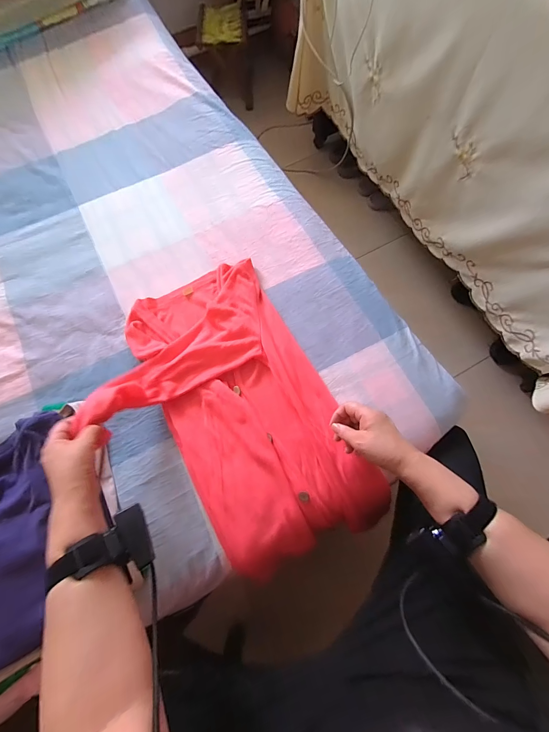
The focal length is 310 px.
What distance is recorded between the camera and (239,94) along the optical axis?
1.561 metres

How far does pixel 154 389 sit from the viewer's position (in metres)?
0.525

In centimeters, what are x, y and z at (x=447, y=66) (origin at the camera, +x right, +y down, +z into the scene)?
(42.0, -72.8, 74.9)

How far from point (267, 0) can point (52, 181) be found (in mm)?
1587

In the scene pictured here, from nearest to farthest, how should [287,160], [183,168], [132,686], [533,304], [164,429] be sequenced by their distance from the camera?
[132,686], [164,429], [183,168], [533,304], [287,160]

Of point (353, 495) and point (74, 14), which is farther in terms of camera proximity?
point (74, 14)

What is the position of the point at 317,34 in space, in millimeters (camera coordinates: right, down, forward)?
(149, -1147, 1068)

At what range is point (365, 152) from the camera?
45.21 inches

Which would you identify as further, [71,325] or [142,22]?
[142,22]

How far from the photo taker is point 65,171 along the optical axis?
75.2cm

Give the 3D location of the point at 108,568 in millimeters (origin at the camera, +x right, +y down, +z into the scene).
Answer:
(-180, 220, 335)

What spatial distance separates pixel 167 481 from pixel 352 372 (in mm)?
369

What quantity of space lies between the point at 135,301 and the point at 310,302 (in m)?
0.350

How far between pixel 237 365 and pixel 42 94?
3.137ft

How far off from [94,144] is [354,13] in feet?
2.682

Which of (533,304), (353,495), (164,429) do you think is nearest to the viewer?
(353,495)

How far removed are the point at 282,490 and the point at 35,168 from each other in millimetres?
940

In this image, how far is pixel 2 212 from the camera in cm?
72.0

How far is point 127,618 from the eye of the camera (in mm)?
318

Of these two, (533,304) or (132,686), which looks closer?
(132,686)

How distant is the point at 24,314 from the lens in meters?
0.629

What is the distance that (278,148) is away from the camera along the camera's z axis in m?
1.610

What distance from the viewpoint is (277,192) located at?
70.1 cm
